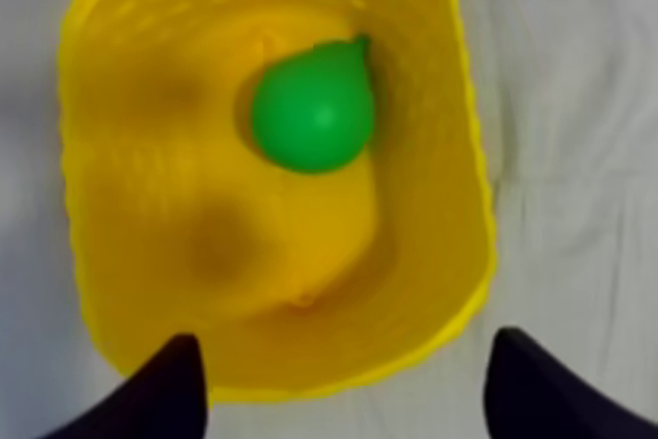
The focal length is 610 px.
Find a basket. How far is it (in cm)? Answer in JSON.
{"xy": [439, 254], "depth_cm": 30.7}
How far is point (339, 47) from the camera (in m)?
0.33
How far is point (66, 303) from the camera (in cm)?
37.5
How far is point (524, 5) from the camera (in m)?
0.38
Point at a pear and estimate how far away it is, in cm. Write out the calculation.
Pixel: (314, 104)
Edge pixels: (307, 50), (317, 172)
Apparent span = √((317 - 307)² + (172 - 50)²) = 122 px
Real span ≈ 6.8 cm
Depth = focal length × real span / apparent span = 610 × 6.8 / 122 = 34.0 cm
